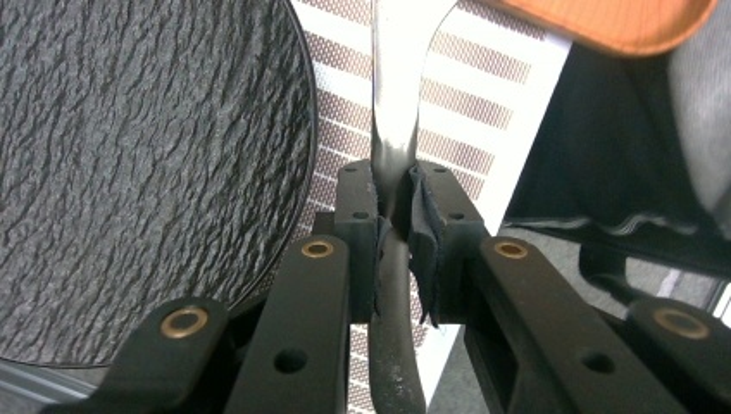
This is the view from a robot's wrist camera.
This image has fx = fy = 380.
Tell me: the plate at 147,163 or the knife at 395,163, which is nearer the camera?
=> The knife
Tell me: the spot at 400,290 or the tray at 611,21, which is nearer the camera?
=> The spot at 400,290
distance from camera to the spot at 156,76?
=> 6.6 in
Could you estimate how far the spot at 4,209 is from the camera?
=> 6.8 in
Find out if the spot at 309,152 is farther than 10 in from the camera
Write 1 for yes and 0 for no.
=> 0
How far is the plate at 147,163 located from the tray at 611,21?
=> 8.8 in
